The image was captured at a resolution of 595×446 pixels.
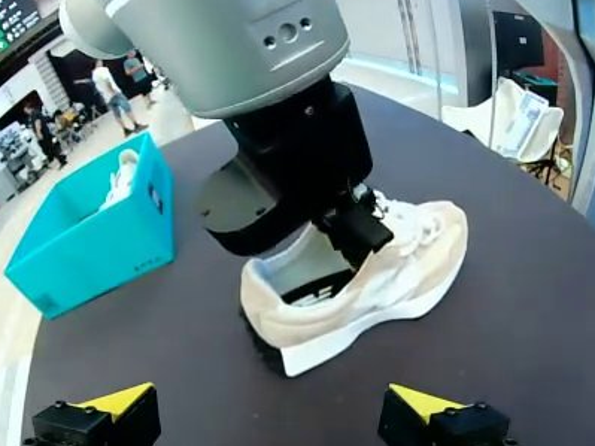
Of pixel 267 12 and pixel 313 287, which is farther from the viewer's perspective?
pixel 313 287

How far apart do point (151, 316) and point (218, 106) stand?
370mm

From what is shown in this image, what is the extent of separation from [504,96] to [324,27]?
1.72 m

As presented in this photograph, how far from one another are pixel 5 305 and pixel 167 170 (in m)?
3.10

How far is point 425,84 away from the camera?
332.7cm

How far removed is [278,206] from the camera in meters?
0.18

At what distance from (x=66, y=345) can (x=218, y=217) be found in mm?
435

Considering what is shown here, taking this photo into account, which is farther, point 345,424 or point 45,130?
point 45,130

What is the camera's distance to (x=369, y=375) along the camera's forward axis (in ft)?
0.92

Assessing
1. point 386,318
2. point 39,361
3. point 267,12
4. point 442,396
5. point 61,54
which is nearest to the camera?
point 267,12

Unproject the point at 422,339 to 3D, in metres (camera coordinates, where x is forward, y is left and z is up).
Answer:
(0.297, -0.134, -0.117)

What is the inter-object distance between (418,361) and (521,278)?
0.18 meters

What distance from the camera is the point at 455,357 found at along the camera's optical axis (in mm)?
272

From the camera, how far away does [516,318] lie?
283 mm

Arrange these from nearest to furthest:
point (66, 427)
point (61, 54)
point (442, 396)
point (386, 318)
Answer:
point (66, 427), point (442, 396), point (386, 318), point (61, 54)

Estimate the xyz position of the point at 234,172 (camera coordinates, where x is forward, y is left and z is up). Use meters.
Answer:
(0.210, 0.042, 0.035)

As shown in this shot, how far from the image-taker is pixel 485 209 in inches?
16.78

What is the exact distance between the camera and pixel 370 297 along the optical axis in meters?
0.28

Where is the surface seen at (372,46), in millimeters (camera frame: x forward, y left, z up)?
(4048, -1119, 2616)

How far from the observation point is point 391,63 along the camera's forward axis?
388.4cm

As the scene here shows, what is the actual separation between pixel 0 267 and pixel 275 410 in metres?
4.58

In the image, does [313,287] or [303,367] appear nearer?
[303,367]

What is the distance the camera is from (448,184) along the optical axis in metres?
0.49
